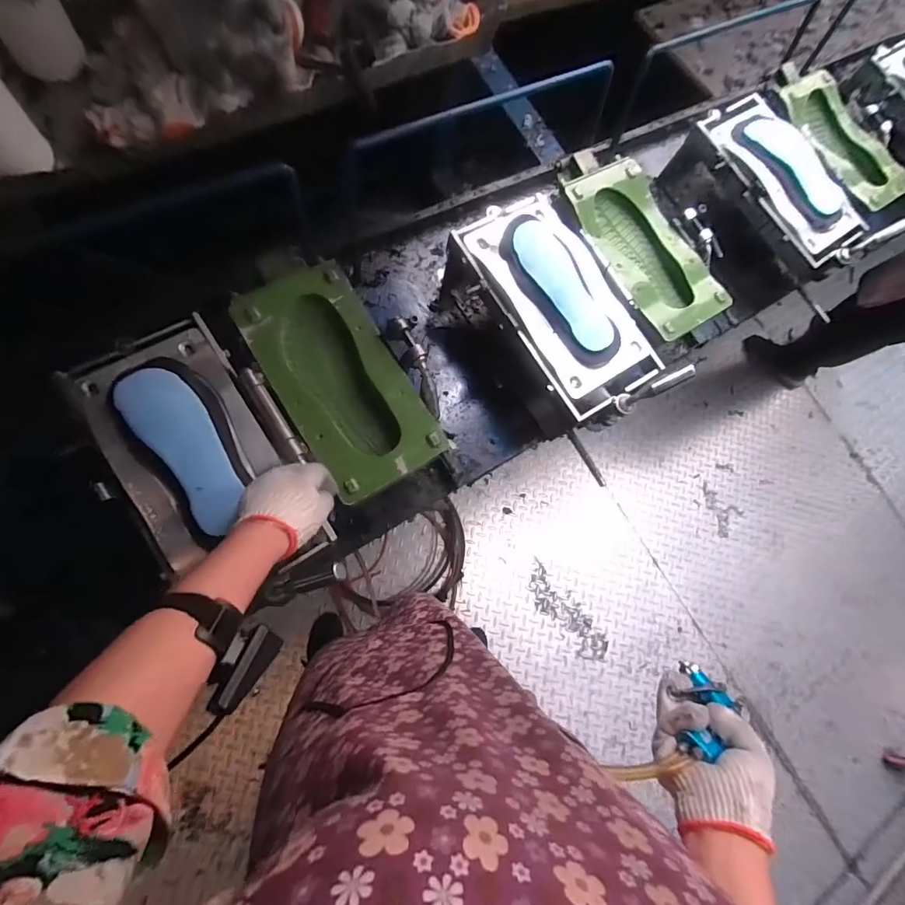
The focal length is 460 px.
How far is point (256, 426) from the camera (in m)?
0.562
